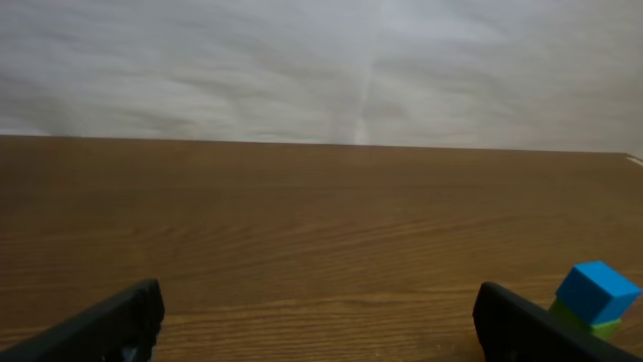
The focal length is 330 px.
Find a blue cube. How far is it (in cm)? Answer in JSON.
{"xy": [598, 292], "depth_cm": 19.5}
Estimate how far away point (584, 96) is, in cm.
74.8
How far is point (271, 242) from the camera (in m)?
0.387
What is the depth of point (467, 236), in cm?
44.9
